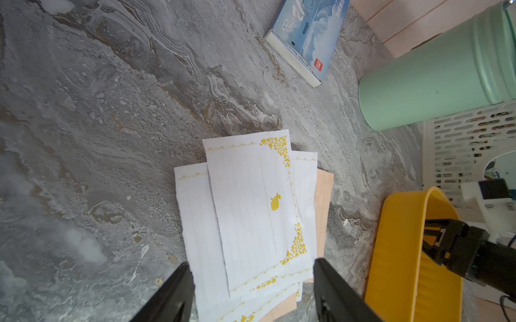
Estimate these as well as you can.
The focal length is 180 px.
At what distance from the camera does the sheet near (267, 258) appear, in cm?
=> Around 19.6 cm.
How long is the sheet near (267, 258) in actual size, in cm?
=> Looks like 16.2 cm.
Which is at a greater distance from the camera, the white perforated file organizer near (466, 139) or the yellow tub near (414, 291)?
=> The white perforated file organizer is the farther one.
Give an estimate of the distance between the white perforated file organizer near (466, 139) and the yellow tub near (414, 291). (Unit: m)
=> Around 0.337 m, point to point.
